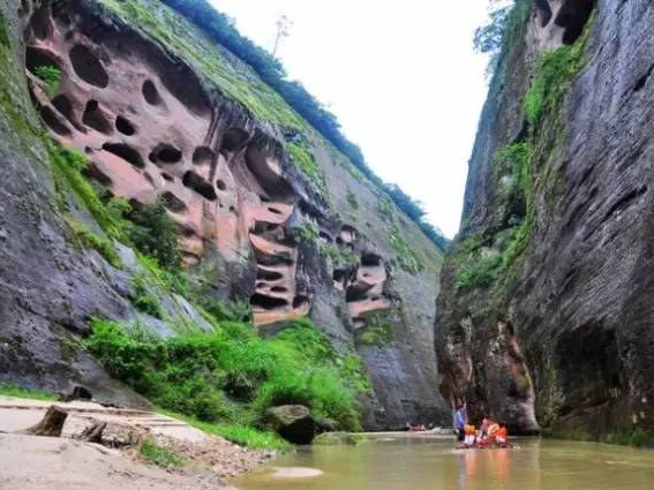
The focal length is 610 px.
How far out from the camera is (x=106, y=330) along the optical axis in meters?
12.1

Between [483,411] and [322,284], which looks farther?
[322,284]

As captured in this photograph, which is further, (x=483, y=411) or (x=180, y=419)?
(x=483, y=411)

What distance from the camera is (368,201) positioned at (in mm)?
46341

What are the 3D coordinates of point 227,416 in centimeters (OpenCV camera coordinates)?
(-208, 361, 1279)

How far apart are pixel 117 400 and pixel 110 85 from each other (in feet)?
52.5

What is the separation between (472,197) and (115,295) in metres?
19.1

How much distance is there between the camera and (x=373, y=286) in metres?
39.8

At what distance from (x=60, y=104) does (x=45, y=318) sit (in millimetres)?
12993

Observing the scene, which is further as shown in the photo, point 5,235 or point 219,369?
point 219,369

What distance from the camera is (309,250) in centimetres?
3256

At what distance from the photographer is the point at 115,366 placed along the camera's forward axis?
38.8 ft

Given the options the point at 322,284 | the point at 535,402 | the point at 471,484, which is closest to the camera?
the point at 471,484

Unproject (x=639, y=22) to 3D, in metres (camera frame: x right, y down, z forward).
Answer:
(5.61, -4.00, 10.99)

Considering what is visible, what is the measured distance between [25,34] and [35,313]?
42.6 ft

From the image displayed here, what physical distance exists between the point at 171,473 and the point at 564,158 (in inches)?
473

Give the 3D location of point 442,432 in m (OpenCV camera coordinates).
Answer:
(4.95, 8.07, 26.21)

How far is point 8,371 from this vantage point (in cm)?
933

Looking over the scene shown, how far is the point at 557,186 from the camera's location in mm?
14414

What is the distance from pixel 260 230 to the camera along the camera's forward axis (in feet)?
101

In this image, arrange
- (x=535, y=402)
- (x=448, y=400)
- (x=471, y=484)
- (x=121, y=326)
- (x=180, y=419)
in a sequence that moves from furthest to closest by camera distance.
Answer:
(x=448, y=400) > (x=535, y=402) > (x=121, y=326) > (x=180, y=419) > (x=471, y=484)

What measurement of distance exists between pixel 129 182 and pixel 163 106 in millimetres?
4514

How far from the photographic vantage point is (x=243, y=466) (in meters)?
7.05
